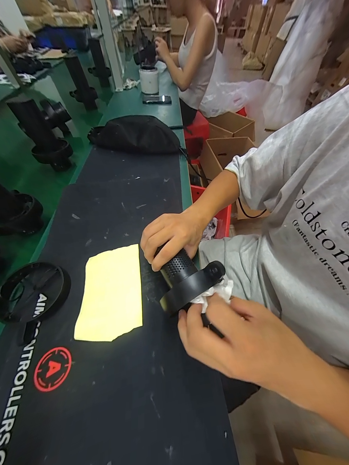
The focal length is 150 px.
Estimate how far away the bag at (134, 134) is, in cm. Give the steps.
Edges: (87, 137), (178, 137)
Physical size ≈ 30.8 cm
Size in the image = 178 - 87 = 91 px
Distance from the camera = focal length · physical size / size in the image = 150 · 30.8 / 91 = 50.8 cm
